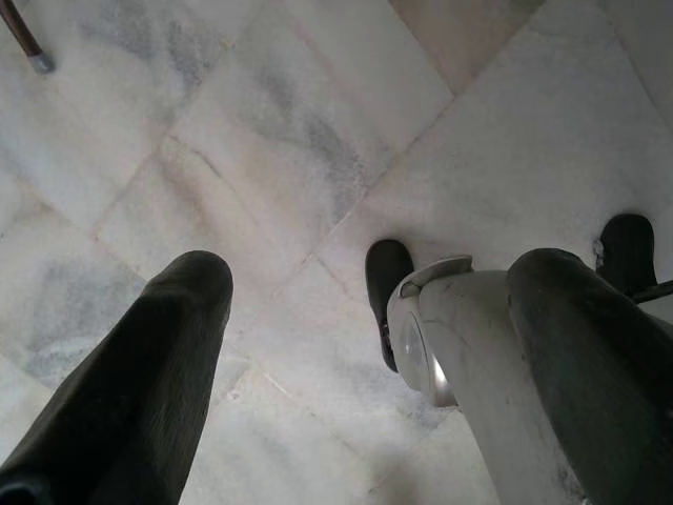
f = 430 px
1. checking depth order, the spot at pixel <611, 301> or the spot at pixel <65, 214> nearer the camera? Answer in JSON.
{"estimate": "spot at pixel <611, 301>"}
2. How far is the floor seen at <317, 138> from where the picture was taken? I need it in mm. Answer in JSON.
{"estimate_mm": 589}
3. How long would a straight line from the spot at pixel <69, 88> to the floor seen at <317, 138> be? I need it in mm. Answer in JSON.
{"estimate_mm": 363}
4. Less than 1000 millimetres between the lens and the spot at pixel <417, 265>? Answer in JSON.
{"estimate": true}
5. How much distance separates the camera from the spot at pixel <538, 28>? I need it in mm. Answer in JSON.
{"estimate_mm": 570}
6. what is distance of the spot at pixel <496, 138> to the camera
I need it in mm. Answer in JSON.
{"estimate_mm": 579}
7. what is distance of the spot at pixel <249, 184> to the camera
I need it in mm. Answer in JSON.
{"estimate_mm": 600}
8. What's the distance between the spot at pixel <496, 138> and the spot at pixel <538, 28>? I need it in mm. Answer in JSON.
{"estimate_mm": 155}
